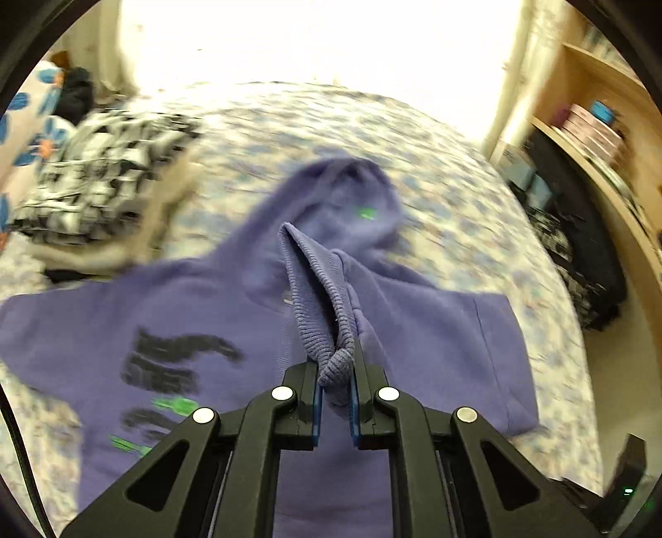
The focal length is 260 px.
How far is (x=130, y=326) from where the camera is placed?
241 mm

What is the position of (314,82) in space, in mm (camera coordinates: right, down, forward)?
(-66, -870, 872)

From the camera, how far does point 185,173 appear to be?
36.5 centimetres

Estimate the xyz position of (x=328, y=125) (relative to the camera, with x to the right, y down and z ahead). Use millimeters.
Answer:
(-2, -408, 584)

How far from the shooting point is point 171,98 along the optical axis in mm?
665

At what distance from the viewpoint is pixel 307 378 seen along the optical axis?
84 mm

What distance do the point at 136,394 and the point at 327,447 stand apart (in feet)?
0.702

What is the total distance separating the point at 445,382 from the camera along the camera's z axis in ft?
0.621

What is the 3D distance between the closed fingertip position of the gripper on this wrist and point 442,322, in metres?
0.123

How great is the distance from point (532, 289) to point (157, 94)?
1472 mm

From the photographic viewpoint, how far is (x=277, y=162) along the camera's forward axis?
45.9 cm

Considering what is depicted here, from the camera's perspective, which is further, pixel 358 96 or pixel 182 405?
pixel 358 96

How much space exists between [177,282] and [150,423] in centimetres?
17.6

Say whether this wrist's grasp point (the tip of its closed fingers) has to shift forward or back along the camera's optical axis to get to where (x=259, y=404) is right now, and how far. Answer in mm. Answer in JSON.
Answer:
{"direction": "back", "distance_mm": 61}

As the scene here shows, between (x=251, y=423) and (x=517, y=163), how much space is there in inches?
51.36

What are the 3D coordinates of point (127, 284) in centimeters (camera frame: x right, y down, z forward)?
(-26.7, 0.6, 26.0)

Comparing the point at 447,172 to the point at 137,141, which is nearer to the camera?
the point at 137,141

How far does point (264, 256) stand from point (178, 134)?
0.228 meters

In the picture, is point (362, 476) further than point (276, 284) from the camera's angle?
No

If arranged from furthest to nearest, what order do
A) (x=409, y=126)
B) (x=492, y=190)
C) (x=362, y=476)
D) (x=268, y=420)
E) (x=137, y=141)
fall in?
(x=409, y=126) > (x=492, y=190) > (x=137, y=141) > (x=362, y=476) > (x=268, y=420)

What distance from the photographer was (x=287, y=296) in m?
0.301

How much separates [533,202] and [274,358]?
1.119 metres

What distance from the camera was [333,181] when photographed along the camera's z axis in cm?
38.8

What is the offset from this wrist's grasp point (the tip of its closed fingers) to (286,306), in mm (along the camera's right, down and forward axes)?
(-50, -5, 167)

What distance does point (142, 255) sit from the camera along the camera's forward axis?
291 millimetres

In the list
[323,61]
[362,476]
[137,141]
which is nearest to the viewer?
[362,476]

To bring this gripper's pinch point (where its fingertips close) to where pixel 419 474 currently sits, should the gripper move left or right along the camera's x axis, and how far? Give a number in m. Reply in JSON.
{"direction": "right", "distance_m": 0.020}
